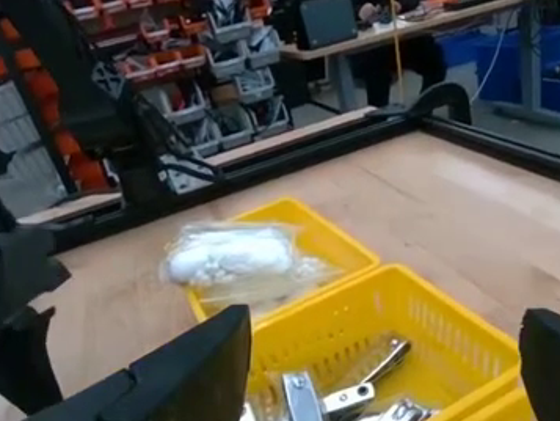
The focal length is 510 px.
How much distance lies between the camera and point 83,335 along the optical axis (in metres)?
0.431

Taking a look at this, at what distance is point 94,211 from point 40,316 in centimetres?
34.8

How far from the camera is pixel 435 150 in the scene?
613mm

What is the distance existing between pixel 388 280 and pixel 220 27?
198.8cm

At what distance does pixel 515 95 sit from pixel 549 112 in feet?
0.979

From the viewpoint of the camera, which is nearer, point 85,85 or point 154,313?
point 154,313

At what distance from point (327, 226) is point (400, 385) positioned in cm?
13.1

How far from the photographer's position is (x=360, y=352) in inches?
11.86

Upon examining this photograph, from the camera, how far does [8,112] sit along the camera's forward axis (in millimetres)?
2490

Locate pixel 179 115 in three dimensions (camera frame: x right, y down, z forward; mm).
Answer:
(-399, -380, 2127)

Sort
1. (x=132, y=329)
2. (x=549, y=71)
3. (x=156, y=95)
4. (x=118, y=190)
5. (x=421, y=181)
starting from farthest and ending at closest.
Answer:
(x=549, y=71) → (x=156, y=95) → (x=118, y=190) → (x=421, y=181) → (x=132, y=329)

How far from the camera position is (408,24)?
230.7cm

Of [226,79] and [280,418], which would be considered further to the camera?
[226,79]

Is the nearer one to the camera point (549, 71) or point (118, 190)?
point (118, 190)

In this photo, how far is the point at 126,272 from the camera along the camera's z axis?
20.42 inches

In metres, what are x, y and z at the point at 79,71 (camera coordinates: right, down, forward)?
(-0.196, -0.136, 0.529)

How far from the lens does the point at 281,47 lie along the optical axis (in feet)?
7.243

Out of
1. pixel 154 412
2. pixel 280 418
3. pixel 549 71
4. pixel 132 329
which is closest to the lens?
pixel 154 412

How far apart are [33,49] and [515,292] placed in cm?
48.4

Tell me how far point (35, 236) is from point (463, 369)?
0.790 ft

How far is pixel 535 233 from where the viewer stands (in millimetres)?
391

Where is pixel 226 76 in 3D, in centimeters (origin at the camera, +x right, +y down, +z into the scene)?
(-21.4, -55.1, 216.2)

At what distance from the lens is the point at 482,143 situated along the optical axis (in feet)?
1.863
